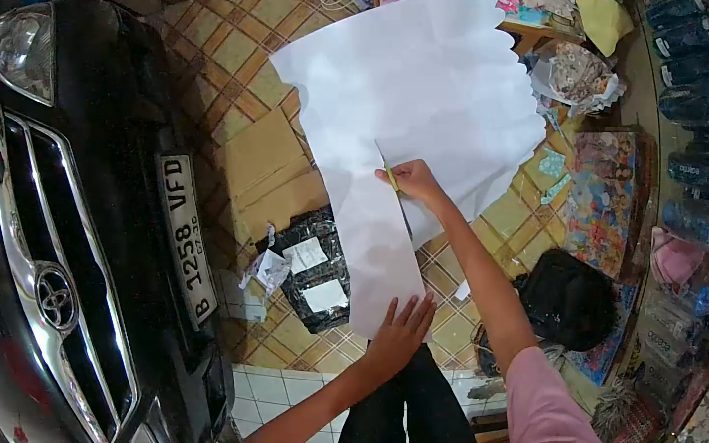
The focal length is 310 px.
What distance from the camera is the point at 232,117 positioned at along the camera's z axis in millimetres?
1088

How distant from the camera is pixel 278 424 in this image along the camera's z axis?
0.336 metres

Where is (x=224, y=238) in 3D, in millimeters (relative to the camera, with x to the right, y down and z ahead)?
(-531, 67, 1167)

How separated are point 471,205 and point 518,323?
41.1cm

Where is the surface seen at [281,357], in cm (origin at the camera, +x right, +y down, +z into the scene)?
(-33.9, 62.6, 128.4)

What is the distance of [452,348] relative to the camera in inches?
47.10

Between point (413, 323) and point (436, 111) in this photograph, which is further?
point (436, 111)

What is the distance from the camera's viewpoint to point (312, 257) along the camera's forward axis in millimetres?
1099

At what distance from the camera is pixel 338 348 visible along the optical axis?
47.86 inches

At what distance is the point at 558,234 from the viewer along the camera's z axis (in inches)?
41.42

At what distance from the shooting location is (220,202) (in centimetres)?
114.6

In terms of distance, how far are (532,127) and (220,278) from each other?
1249 millimetres

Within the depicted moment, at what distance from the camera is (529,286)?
1.104 m

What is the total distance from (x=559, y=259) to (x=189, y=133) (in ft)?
5.294

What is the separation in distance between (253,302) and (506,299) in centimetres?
110.0

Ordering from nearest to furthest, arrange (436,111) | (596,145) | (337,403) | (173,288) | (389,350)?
1. (337,403)
2. (389,350)
3. (436,111)
4. (173,288)
5. (596,145)

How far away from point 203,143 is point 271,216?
0.426 m

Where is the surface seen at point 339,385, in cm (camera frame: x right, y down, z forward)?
(-2.1, 22.3, 37.3)

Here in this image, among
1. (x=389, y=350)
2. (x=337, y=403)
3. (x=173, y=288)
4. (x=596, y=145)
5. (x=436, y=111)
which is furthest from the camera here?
(x=596, y=145)

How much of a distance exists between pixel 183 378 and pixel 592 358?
153.3cm

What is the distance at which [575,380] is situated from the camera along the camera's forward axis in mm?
1002

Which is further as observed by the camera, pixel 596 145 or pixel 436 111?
pixel 596 145

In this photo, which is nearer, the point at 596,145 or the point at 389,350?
the point at 389,350
